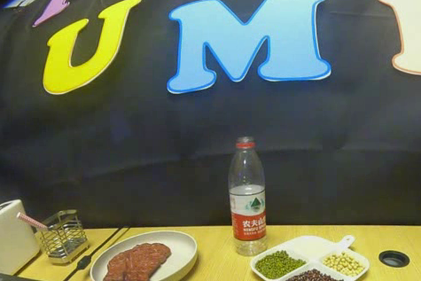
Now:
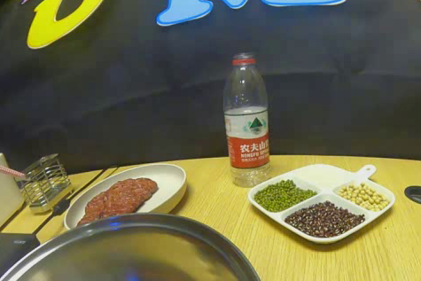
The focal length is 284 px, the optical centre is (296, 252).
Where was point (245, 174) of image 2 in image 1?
[245, 244]
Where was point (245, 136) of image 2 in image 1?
[247, 213]
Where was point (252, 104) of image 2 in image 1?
[252, 182]
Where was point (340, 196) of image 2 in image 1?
[325, 264]
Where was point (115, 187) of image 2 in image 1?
[134, 250]
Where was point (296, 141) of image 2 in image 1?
[288, 212]
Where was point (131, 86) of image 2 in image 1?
[144, 154]
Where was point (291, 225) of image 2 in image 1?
out of view
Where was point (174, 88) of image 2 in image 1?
[182, 160]
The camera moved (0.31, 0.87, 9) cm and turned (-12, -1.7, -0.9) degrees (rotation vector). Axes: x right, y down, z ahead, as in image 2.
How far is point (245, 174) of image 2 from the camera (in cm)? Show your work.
Same point in image 1: (245, 244)
Lens distortion: too large to triangulate
Depth ≈ 40.3 cm
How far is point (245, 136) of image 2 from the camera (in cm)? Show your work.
Same point in image 1: (247, 213)
Lens distortion: too large to triangulate
Depth ≈ 36.0 cm
